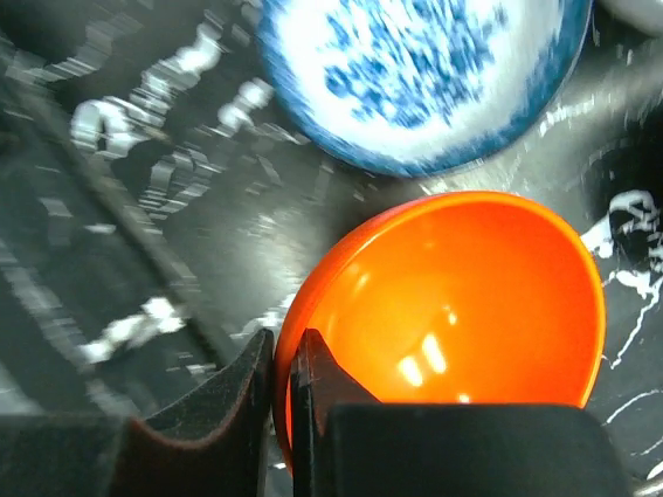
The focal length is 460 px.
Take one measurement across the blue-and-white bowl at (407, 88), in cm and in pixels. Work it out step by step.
Real size: about 10.2 cm
Edges: (276, 88), (558, 88)
Apparent size = 558 - 276 = 282 px
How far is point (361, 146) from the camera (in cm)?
18.9
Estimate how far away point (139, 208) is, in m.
0.25
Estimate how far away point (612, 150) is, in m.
0.22
